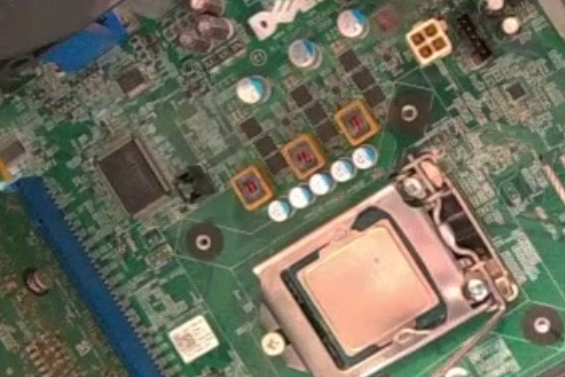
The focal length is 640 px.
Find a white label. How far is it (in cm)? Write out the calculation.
Location: (191, 337)
Opposite edges: (176, 349), (210, 329)
Size in the image = √((210 − 176)² + (349 − 329)²) = 39 px
Physical size ≈ 1.3 cm
Depth = focal length × physical size ÷ size in the image = 640 × 1.3 ÷ 39 = 21.3 cm
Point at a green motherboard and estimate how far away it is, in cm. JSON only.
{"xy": [180, 151], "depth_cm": 19.9}
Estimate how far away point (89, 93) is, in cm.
20.0
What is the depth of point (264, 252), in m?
0.198
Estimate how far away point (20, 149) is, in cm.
20.2
